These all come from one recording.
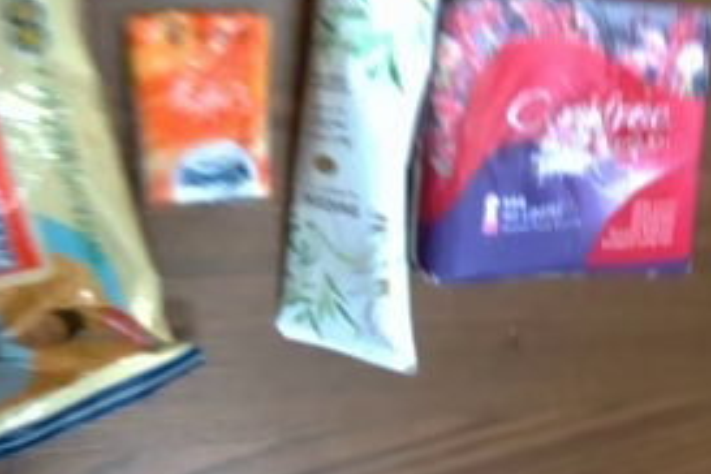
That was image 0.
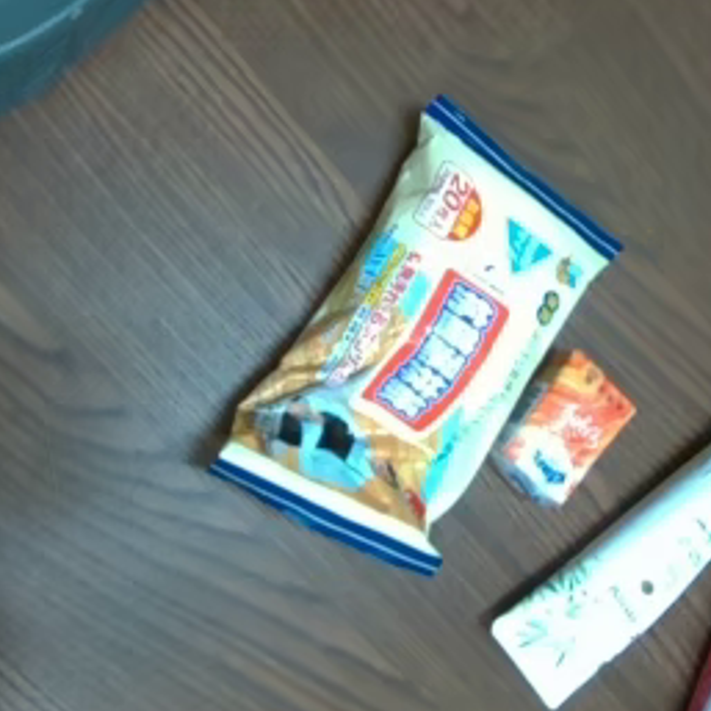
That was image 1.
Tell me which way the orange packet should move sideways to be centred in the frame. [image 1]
Left
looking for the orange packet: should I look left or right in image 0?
Left
